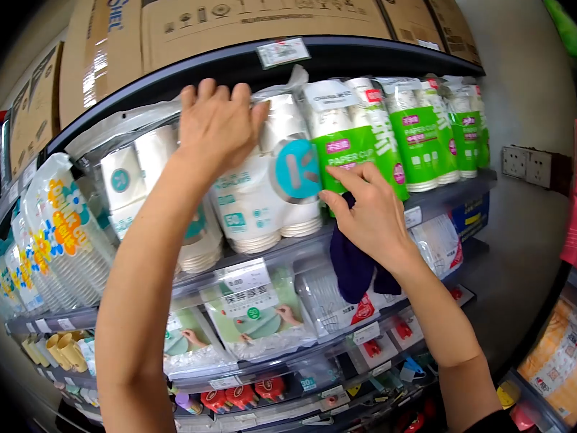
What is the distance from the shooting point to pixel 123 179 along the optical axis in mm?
219

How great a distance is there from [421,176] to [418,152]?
0.045 m

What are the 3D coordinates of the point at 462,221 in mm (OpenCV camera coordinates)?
(483, 9, 480)

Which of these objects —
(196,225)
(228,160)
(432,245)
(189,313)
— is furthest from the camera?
(432,245)

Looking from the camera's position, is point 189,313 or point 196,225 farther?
point 189,313

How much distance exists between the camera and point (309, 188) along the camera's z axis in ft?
0.943

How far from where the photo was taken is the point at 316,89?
270 mm

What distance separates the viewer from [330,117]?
0.279 m

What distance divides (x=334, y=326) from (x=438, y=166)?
364mm

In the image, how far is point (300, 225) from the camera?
308mm

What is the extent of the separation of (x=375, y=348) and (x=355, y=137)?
500 mm

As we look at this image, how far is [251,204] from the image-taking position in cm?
27.2

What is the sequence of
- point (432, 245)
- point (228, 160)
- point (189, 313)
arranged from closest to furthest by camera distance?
point (228, 160) < point (189, 313) < point (432, 245)

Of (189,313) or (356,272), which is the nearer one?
(356,272)

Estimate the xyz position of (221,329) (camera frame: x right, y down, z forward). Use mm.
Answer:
(-122, 200, 349)

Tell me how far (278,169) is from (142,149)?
0.578 feet

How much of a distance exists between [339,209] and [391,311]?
308 millimetres

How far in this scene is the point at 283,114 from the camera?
257 mm

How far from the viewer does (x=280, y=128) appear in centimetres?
26.1

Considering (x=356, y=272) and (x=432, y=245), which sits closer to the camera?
(x=356, y=272)

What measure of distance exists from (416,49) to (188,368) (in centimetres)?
73.5

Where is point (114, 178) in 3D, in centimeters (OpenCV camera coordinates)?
(-21.9, -4.9, 21.2)

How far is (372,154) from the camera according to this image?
11.39 inches
